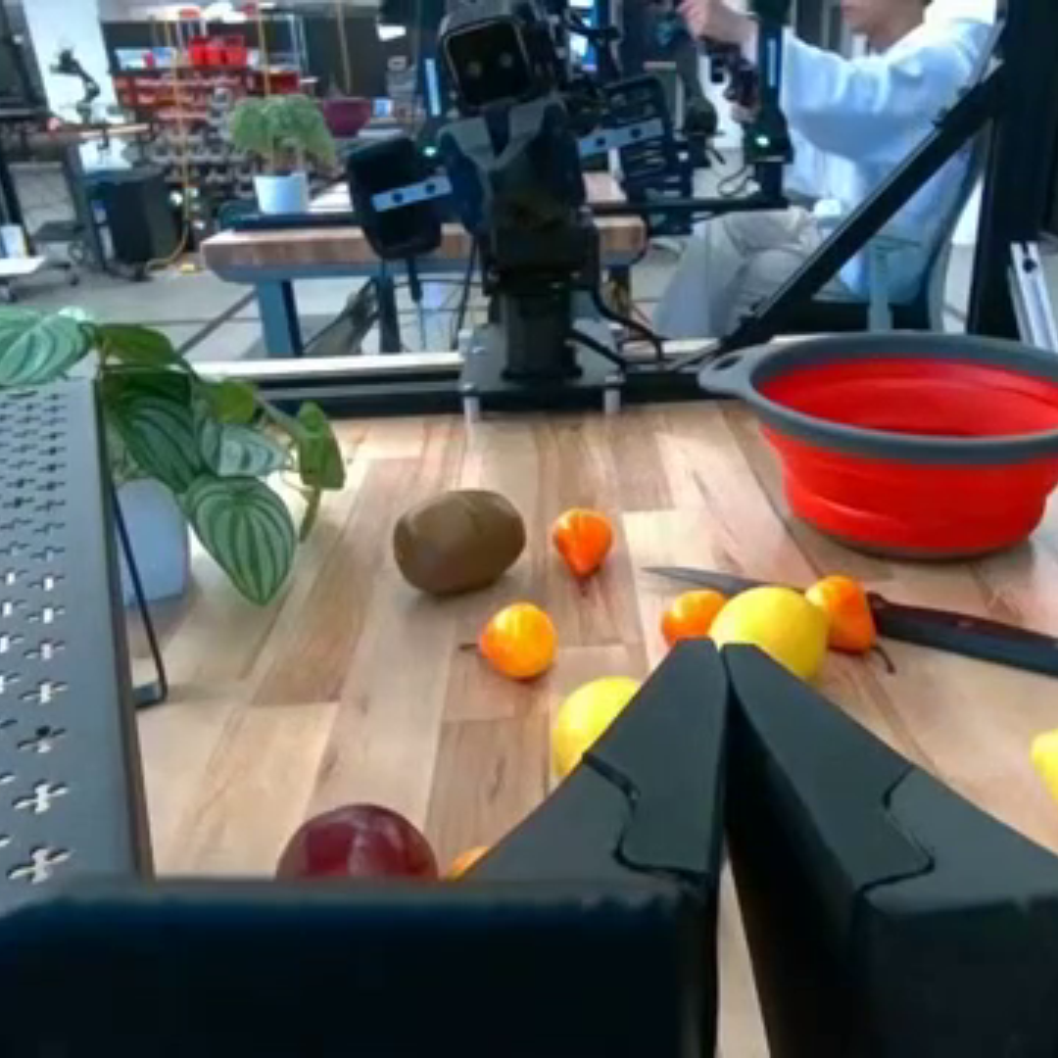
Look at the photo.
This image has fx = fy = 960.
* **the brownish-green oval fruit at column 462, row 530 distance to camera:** 492 millimetres
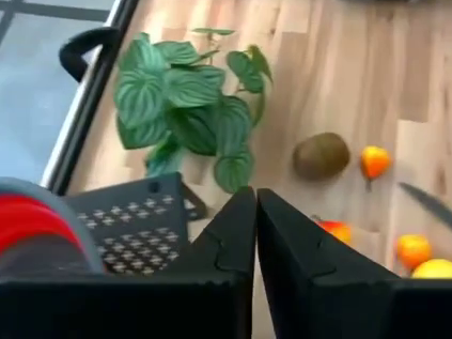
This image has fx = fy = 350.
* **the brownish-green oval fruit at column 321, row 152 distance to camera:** 388 millimetres
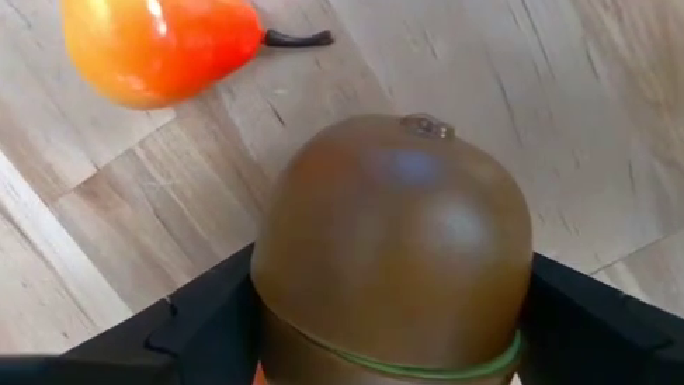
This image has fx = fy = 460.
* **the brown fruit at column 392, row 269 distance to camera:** 71 millimetres
